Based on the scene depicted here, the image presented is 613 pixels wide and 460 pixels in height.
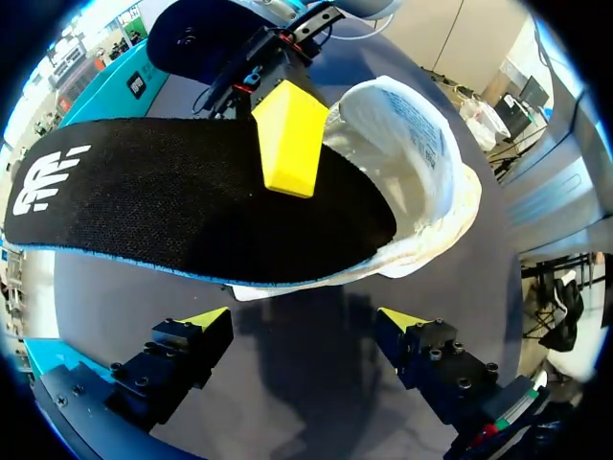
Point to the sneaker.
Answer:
(417, 159)

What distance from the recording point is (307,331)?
0.575 feet

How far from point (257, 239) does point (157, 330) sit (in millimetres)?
55

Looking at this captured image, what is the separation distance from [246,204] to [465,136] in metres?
0.40

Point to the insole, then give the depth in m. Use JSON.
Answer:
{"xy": [182, 205], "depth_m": 0.049}

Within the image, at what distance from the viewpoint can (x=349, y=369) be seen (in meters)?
0.16

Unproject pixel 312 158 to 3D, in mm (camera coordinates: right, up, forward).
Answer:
(3, 26, 67)

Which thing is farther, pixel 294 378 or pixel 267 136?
pixel 294 378

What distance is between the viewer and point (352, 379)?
0.16 meters

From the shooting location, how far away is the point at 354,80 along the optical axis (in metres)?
0.28

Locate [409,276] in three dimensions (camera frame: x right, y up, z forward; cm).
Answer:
(10.9, -4.4, 18.8)

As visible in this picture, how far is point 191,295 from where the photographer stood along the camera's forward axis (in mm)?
182

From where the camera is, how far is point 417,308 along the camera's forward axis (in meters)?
0.18

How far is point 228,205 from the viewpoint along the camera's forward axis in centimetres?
5.8

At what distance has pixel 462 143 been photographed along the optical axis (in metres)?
0.24

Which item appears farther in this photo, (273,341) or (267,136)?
(273,341)

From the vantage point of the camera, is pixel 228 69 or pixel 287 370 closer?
pixel 228 69

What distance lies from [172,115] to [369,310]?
421mm

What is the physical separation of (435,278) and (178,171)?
0.24 metres
